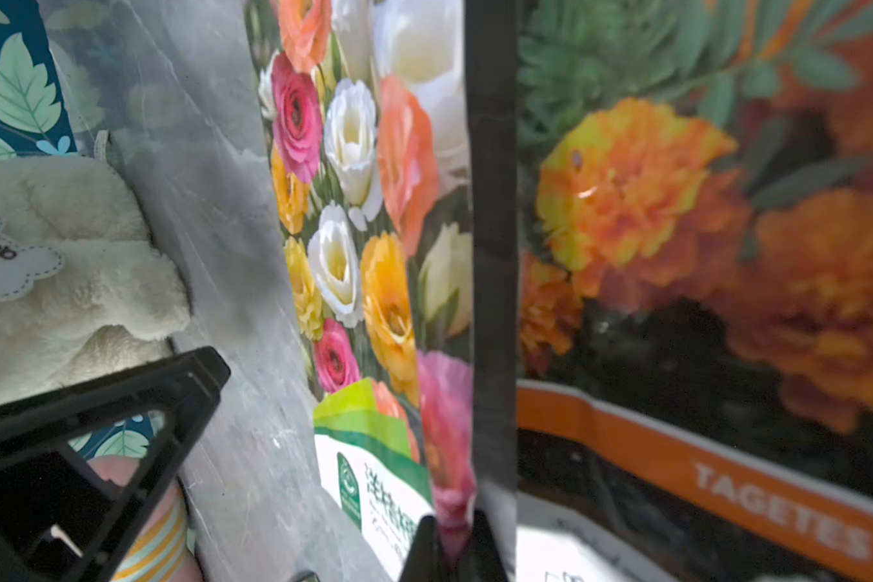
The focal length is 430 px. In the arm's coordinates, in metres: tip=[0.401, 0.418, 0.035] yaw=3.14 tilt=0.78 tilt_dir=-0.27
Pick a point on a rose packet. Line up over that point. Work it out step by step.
Rose packet: pixel (358, 178)
Going straight down, the gripper lands at: (504, 497)
Gap right in the image ≈ -0.041 m
Gap up in the image ≈ 0.071 m
Image right, in the arm's axes = (cos(yaw), sin(yaw)) = (cos(3.14), sin(3.14)) = (-1.000, 0.002)
Image up, in the arm's axes = (-sin(yaw), cos(yaw)) = (-0.002, -1.000)
Move = gap right · image right + gap up · image up = -0.041 · (-1.000, 0.002) + 0.071 · (-0.002, -1.000) = (0.041, -0.071) m
Goal = tip + move = (0.401, 0.418) + (0.041, -0.071) = (0.442, 0.347) m
Distance to move = √(0.041² + (-0.071)²) = 0.082 m
Already lined up (within 0.02 m)? 0.082 ≥ 0.02, so no
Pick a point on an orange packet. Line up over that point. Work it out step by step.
Orange packet: pixel (741, 246)
Going straight down, the gripper lands at: (504, 497)
Gap right in the image ≈ 0.039 m
Gap up in the image ≈ 0.064 m
Image right, in the arm's axes = (cos(yaw), sin(yaw)) = (cos(3.14), sin(3.14)) = (-1.000, 0.002)
Image up, in the arm's axes = (-sin(yaw), cos(yaw)) = (-0.002, -1.000)
Move = gap right · image right + gap up · image up = 0.039 · (-1.000, 0.002) + 0.064 · (-0.002, -1.000) = (-0.039, -0.064) m
Goal = tip + move = (0.401, 0.418) + (-0.039, -0.064) = (0.362, 0.354) m
Distance to move = √((-0.039)² + (-0.064)²) = 0.075 m
Already lined up (within 0.02 m)? 0.075 ≥ 0.02, so no
